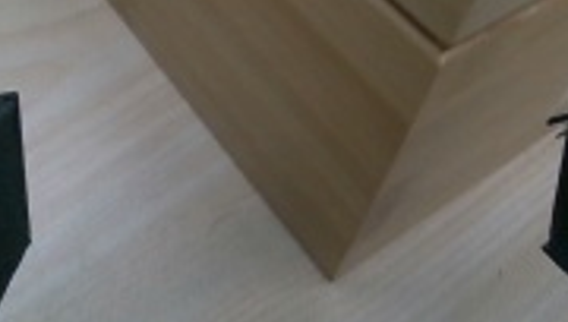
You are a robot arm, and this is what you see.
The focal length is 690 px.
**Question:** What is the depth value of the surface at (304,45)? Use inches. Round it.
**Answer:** 5 inches.

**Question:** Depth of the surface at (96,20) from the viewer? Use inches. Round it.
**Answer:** 7 inches.

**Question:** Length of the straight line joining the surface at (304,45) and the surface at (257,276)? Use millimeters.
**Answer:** 56 millimeters.

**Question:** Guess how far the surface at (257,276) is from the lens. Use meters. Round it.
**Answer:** 0.15 meters.

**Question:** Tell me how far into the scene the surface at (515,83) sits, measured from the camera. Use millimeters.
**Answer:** 124 millimeters.

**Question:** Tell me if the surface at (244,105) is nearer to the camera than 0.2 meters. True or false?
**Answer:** True.

